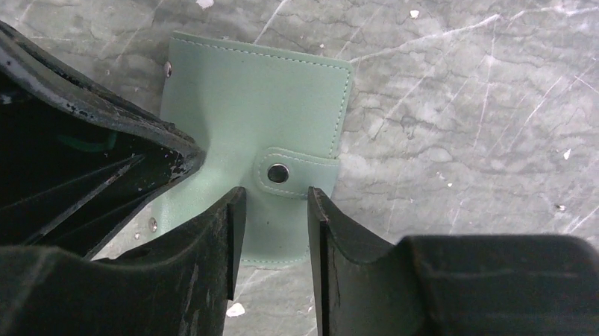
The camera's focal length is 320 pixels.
Approach-axis distance from fingertips to the sage-green card holder at (255, 97), please.
1.4 in
Estimate how far the sage-green card holder at (255, 97) sits to the left or right of the gripper tips.
left by 0.4 in
